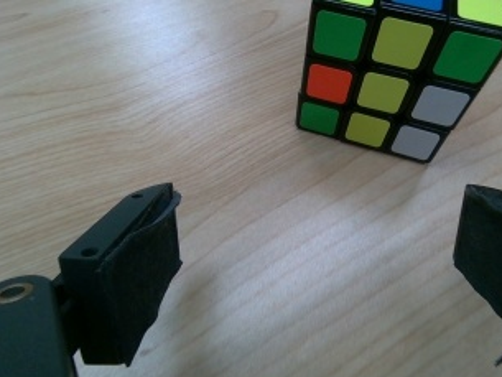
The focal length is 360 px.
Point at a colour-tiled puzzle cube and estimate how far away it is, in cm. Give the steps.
Position in the image: (404, 55)
Edges: (303, 81), (484, 81)
Apparent size = 484 − 303 = 181 px
True size ≈ 5.7 cm
Depth = focal length × true size / apparent size = 360 × 5.7 / 181 = 11.3 cm
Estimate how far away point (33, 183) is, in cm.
13.1
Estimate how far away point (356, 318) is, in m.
0.109
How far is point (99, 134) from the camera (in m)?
0.144
